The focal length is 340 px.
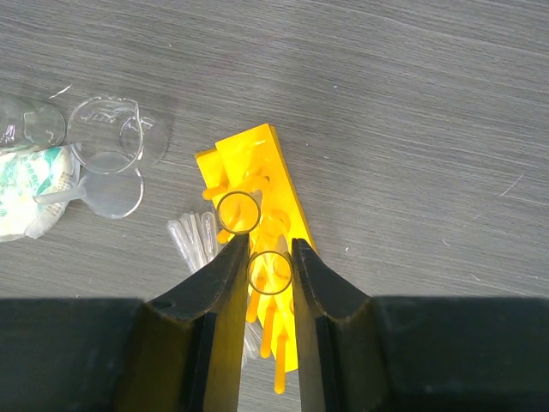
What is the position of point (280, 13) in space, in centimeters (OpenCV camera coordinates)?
(0.5, -17.0, 29.5)

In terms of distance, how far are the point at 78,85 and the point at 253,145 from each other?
202 mm

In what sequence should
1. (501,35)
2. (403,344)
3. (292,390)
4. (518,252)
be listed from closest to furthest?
1. (403,344)
2. (501,35)
3. (518,252)
4. (292,390)

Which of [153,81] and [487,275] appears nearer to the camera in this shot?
[153,81]

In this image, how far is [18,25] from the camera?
30.1cm

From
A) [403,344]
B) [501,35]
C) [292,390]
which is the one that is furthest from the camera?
[292,390]

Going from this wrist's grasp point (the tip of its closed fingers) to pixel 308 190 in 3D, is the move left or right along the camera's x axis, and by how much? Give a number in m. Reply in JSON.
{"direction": "right", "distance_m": 0.034}

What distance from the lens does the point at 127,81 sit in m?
0.307

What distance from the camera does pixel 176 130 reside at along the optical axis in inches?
12.33

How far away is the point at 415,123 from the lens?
1.008 ft

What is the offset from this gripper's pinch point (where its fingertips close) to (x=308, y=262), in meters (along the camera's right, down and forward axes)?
(0.013, 0.001, -0.039)

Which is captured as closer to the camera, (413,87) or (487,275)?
(413,87)

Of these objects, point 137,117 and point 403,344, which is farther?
point 137,117

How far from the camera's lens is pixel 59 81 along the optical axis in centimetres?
30.8

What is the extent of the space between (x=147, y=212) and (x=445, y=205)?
28.7 centimetres

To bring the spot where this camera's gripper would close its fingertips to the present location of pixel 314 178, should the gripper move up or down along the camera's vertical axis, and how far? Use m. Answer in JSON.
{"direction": "up", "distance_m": 0.044}

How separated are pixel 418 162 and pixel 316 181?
0.096 metres

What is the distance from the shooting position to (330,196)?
320 millimetres

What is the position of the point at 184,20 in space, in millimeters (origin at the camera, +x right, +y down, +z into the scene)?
(-81, -166, 298)

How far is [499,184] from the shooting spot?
12.37 inches

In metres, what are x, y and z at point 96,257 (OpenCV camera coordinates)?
(-0.180, 0.052, 0.335)

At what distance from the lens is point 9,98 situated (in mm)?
268

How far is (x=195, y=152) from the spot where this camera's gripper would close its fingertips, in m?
0.194

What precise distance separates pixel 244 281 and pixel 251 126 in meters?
0.212

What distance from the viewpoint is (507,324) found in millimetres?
33

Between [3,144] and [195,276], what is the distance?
10.32 inches

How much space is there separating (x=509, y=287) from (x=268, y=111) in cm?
29.3
